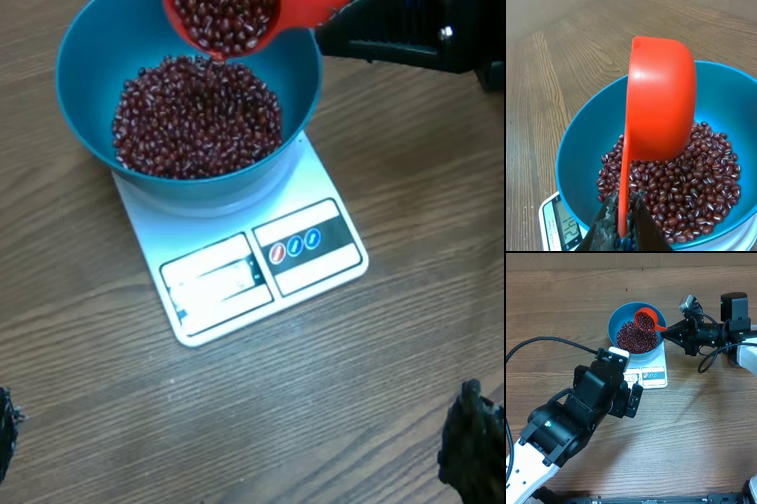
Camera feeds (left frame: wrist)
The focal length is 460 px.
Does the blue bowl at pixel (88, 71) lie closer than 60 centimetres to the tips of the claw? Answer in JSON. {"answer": true}
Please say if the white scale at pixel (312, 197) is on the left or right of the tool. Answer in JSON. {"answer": "right"}
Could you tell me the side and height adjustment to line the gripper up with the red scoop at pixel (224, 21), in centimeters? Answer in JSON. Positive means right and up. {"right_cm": -0.6, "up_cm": 7.7}
